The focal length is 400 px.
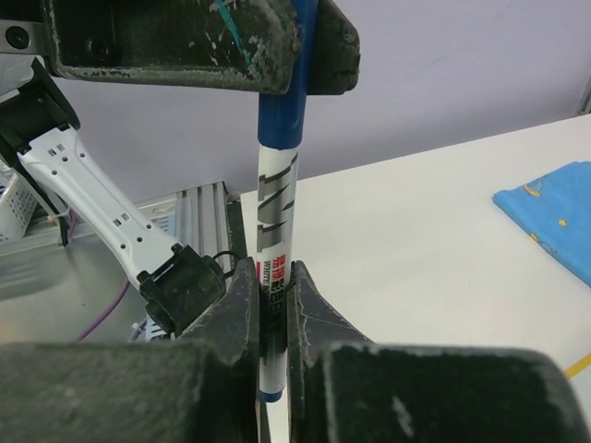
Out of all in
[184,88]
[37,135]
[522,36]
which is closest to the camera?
[37,135]

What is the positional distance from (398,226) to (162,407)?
60.6 cm

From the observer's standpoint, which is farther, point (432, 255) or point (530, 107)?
point (530, 107)

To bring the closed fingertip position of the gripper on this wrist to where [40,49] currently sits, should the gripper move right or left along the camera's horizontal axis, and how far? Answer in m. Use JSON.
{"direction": "left", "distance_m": 0.067}

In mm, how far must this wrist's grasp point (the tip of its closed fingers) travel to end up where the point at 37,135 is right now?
393

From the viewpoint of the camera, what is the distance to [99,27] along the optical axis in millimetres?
104

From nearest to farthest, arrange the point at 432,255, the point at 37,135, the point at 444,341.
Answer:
the point at 37,135
the point at 444,341
the point at 432,255

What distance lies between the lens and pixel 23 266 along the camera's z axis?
0.678 metres

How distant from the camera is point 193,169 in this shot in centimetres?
72.4

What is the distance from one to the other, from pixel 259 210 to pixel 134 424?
0.257 ft

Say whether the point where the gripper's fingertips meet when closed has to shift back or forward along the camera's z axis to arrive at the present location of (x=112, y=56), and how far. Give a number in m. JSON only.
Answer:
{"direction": "back", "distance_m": 0.042}

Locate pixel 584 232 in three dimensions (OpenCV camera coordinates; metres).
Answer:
(0.386, 0.014, 0.546)

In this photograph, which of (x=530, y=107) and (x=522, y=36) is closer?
(x=522, y=36)

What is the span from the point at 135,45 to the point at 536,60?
0.787 meters

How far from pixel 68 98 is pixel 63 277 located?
0.947ft

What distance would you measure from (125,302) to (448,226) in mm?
496

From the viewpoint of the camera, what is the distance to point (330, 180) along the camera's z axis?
709 mm

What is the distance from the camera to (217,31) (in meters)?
0.087

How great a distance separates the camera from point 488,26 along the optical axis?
641 millimetres

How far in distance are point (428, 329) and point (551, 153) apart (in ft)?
1.325

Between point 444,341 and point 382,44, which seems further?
point 382,44

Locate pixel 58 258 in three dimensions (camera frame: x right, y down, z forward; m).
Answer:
(-0.414, 0.065, 0.677)

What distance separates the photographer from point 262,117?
0.298ft

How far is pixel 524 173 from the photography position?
65.1 centimetres

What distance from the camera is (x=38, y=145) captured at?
407 mm

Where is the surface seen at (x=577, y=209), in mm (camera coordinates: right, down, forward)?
(398, -16, 575)

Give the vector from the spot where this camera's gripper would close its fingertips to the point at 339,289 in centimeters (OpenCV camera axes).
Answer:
(6.7, 7.6, 40.2)
